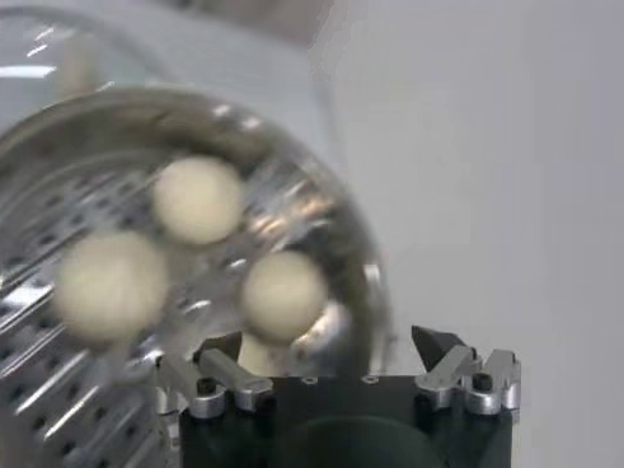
What depth would a depth sensor at the camera report for the baozi seen at (x=112, y=282) (cm)? Answer in a sentence.
Answer: That's 26.0 cm.
What depth would a depth sensor at the camera report for the spot at (x=585, y=322) (cm)? Answer in a sentence.
Answer: That's 40.9 cm.
What depth would a depth sensor at the camera report for the spot at (x=449, y=185) (cm)? Answer in a sentence.
Answer: That's 55.4 cm.
What depth would a depth sensor at the camera report for the spot at (x=339, y=120) (cm)? Answer in a sentence.
Answer: That's 74.7 cm.
What depth would a depth sensor at the camera report for the spot at (x=197, y=419) (cm)? Answer in a sentence.
Answer: That's 14.5 cm.
What depth would a depth sensor at the camera report for the spot at (x=606, y=204) (cm)? Answer in a sentence.
Answer: That's 40.4 cm.
Tell me the distance from the viewpoint to the spot at (x=150, y=135). Use cm. Answer in a sentence.
Answer: That's 34.5 cm.
What's the depth to the spot at (x=529, y=284) (cm)? Tell me briefly.
Answer: About 46.1 cm from the camera.
